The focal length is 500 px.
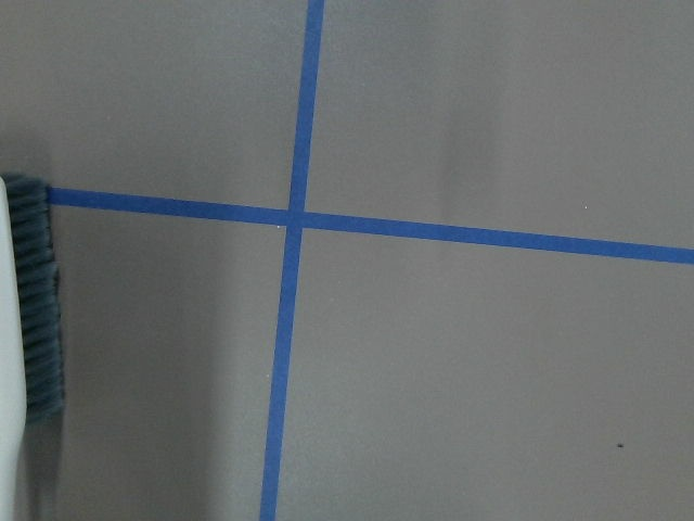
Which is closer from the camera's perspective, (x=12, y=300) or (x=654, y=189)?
(x=12, y=300)

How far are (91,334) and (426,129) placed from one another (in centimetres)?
24.4

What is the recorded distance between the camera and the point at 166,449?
0.313 metres

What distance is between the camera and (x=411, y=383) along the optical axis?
12.77 inches

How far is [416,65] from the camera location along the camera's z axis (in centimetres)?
31.7

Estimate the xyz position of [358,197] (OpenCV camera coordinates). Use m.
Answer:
(0.006, -0.039, 0.317)

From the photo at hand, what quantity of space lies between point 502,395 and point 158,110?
28.3 cm

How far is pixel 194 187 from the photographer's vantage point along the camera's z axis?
0.308m

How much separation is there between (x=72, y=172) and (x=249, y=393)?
0.173 metres

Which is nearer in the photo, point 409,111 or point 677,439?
point 409,111

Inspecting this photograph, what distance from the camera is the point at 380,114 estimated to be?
1.037 feet

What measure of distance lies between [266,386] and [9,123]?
222 mm

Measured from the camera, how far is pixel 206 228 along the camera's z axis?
0.310 metres

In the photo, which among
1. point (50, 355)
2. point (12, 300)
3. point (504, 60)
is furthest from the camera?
point (504, 60)

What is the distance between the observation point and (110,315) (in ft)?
1.008

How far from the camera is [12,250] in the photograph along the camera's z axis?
259 millimetres

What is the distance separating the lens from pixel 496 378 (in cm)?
32.9

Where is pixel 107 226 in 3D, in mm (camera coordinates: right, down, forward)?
(-146, -20, 305)

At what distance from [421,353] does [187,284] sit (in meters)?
0.154

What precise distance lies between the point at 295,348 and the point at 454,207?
13.6 cm

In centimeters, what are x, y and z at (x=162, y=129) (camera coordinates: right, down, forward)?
(-11.3, -7.9, 30.6)

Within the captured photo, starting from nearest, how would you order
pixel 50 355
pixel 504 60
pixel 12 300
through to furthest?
pixel 12 300
pixel 50 355
pixel 504 60

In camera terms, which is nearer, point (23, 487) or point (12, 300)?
point (12, 300)
